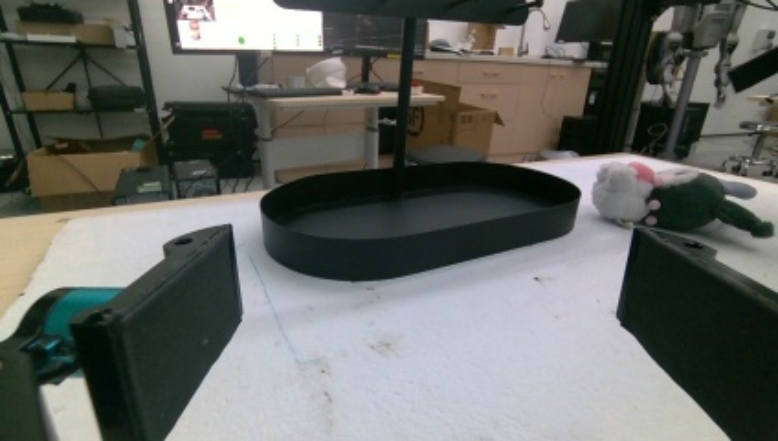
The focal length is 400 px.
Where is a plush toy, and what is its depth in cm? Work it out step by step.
Pixel: (674, 199)
Opposite edges: (681, 228), (688, 170)
Apparent size = √((688 − 681)² + (228 − 170)²) = 58 px
Real size ≈ 5.2 cm
Depth = focal length × real size / apparent size = 400 × 5.2 / 58 = 35.9 cm
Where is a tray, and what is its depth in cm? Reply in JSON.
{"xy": [470, 203], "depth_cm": 41.4}
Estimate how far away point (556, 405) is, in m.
0.17
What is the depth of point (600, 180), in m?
0.37
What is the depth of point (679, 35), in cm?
295.7
